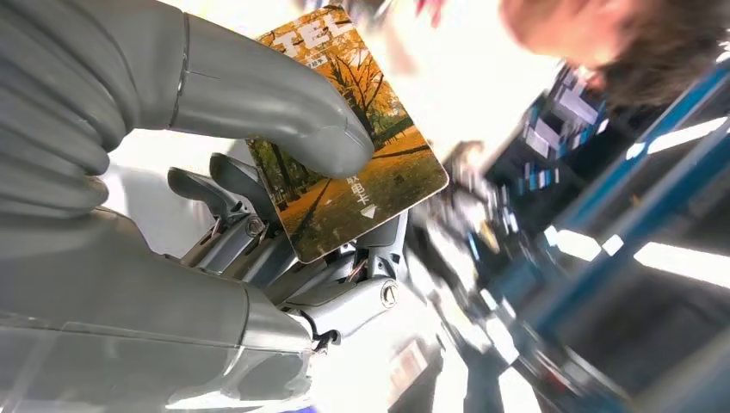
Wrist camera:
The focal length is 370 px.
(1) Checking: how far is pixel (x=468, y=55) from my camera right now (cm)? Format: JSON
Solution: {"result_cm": 72.3}
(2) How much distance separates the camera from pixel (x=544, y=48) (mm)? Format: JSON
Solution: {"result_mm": 647}
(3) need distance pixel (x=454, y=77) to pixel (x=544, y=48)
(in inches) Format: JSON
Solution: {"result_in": 6.6}
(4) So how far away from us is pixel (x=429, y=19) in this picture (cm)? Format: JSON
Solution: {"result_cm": 73.8}
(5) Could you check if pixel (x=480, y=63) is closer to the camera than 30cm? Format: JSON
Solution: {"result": false}
